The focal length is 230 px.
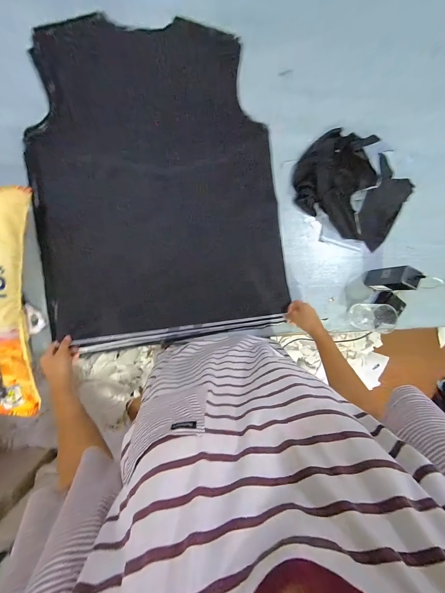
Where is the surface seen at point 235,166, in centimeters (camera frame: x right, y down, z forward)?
(3.8, -37.3, 66.1)

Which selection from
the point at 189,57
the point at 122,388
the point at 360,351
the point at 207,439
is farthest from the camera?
the point at 360,351

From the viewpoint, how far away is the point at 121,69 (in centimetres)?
58.5

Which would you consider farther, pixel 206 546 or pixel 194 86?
pixel 194 86

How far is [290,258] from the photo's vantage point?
668 mm

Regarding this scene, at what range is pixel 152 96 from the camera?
2.021 feet

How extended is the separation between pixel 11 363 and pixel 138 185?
1.712 feet

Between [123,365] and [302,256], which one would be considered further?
[123,365]

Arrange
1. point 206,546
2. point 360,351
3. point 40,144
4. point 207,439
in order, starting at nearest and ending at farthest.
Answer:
point 206,546
point 207,439
point 40,144
point 360,351

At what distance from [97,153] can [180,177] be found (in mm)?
214

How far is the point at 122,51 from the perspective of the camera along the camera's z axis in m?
0.582

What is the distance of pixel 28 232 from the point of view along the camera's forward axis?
56.1cm

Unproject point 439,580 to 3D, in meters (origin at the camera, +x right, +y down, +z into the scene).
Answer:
(0.120, 0.157, 0.127)

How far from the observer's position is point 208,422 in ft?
0.737

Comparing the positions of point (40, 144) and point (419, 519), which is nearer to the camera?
point (419, 519)

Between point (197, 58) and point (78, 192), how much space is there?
0.479m

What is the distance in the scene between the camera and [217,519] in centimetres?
15.9

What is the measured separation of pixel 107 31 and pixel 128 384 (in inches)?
50.36

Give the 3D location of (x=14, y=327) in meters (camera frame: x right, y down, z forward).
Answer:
(-0.456, 0.068, 0.506)

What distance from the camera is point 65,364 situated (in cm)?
49.8

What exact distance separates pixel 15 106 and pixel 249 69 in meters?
0.726

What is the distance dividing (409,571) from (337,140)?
2.647 ft

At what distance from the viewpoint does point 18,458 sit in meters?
1.181
